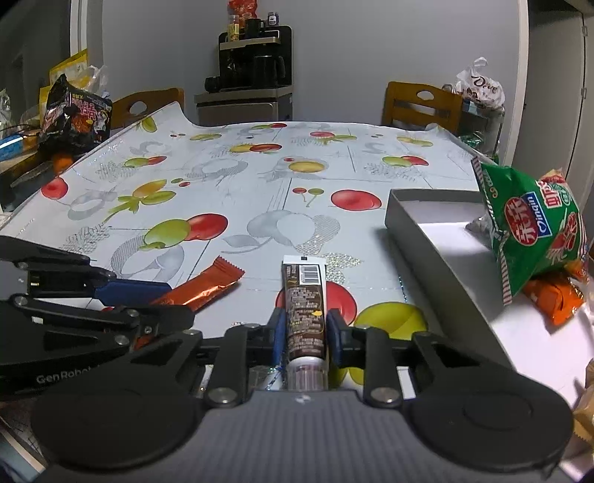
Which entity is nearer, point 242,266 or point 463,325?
point 463,325

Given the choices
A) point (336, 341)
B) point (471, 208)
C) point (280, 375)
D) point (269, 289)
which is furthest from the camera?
point (471, 208)

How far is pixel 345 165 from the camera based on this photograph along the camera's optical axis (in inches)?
16.42

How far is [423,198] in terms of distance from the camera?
0.835ft

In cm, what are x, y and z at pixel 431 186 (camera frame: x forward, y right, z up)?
(36.3, 18.8, 8.8)

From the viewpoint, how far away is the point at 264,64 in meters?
1.129

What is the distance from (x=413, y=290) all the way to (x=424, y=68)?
1.466m

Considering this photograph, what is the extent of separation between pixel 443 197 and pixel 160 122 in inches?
26.97

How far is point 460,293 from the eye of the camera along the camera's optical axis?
0.141m

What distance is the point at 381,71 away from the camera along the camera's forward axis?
1.204 meters

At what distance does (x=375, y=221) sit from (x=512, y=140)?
65.29 inches

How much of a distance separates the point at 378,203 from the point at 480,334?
21.6 centimetres

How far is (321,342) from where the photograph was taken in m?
0.131

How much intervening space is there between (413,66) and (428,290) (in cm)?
146.2

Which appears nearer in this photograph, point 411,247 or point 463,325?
point 463,325

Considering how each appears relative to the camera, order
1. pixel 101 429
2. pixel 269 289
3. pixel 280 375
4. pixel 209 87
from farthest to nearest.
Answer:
pixel 209 87 > pixel 269 289 > pixel 280 375 > pixel 101 429

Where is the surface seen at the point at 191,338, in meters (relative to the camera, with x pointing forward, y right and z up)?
(0.083, -0.037, -0.030)

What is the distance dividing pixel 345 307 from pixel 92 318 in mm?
155

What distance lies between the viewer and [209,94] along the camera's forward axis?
1092 millimetres

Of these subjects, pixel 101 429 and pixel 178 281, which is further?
pixel 178 281

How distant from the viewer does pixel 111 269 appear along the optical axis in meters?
0.216

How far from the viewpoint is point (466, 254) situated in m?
0.228

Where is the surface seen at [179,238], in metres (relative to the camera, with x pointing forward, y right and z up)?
(0.258, -0.123, 0.009)
